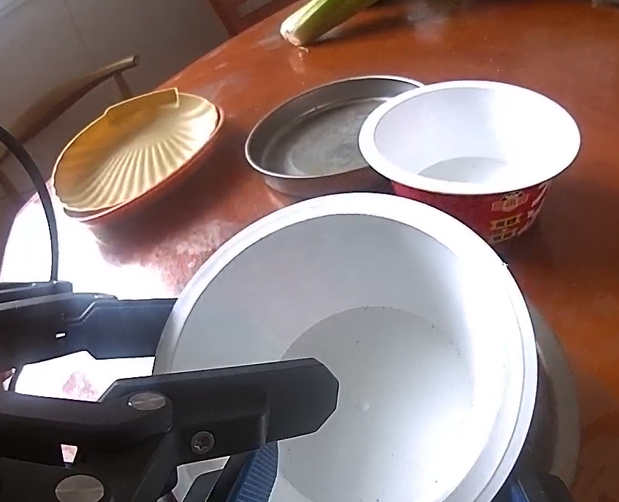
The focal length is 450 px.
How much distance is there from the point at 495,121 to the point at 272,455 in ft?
0.716

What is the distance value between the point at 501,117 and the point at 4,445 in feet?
0.865

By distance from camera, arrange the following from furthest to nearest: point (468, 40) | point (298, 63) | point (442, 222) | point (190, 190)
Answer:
point (298, 63)
point (468, 40)
point (190, 190)
point (442, 222)

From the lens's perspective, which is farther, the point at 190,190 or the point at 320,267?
the point at 190,190

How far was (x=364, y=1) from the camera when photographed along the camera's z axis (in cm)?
49.7

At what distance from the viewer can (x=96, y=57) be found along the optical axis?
3.539ft

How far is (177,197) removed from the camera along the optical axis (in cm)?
33.5

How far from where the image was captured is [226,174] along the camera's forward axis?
337mm

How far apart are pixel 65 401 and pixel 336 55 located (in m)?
0.469

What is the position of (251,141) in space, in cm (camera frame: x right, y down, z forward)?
(-4.3, -8.0, 32.1)

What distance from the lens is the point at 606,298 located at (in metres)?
0.178

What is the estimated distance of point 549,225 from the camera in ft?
0.717

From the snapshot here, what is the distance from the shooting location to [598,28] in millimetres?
408

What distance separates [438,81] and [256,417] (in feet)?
1.167

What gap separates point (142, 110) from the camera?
1.308 ft

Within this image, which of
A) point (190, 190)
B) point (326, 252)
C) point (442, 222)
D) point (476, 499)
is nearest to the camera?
point (476, 499)

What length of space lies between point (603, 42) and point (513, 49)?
4.52 inches

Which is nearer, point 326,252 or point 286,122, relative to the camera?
point 326,252

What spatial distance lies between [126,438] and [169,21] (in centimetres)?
146.5

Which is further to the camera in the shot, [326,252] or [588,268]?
[588,268]

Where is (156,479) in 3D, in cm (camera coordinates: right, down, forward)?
(-2.7, 3.7, 6.6)

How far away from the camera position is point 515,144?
0.779ft

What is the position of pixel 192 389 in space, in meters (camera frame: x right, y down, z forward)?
(-0.024, 0.027, 0.085)
